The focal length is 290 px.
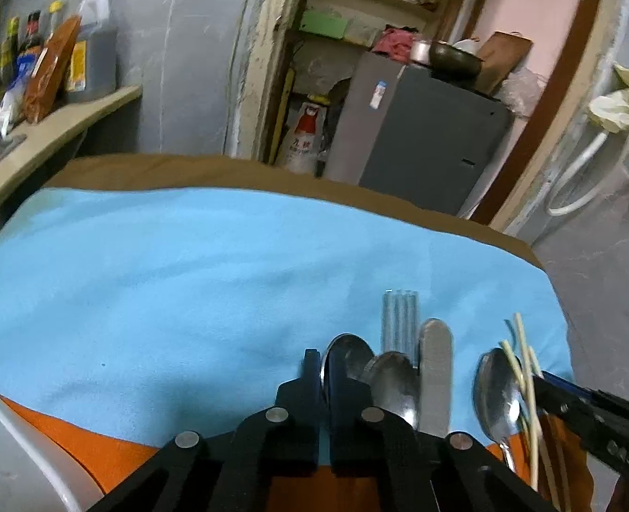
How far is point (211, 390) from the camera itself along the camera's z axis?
0.340 feet

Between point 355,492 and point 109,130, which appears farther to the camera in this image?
point 109,130

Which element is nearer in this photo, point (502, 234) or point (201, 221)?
point (201, 221)

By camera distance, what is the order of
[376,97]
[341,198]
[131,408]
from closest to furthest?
1. [131,408]
2. [341,198]
3. [376,97]

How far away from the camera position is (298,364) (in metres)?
0.12

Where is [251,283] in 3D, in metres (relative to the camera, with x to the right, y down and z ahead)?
(-0.031, 0.013, 0.137)

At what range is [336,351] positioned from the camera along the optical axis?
117 millimetres

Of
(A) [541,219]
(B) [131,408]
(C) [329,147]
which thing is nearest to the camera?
(B) [131,408]

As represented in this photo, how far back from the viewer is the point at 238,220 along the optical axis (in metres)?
0.16

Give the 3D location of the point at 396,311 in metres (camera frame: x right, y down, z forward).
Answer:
(0.046, 0.030, 0.153)

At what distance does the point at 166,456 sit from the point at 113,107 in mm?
530

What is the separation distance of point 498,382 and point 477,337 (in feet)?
0.11

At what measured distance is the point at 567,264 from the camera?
1.824 ft

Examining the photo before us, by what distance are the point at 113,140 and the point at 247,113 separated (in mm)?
311

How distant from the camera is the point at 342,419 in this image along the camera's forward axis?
7.5 centimetres

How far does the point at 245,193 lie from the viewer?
0.17m

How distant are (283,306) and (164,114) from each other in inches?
21.33

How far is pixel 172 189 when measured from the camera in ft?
0.55

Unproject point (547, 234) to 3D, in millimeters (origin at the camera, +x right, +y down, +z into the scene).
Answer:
(683, -84, 641)

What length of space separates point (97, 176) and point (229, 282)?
0.15 m

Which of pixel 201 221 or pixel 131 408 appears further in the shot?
pixel 201 221

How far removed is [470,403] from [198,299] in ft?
0.51

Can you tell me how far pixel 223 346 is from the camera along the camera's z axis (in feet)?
0.38
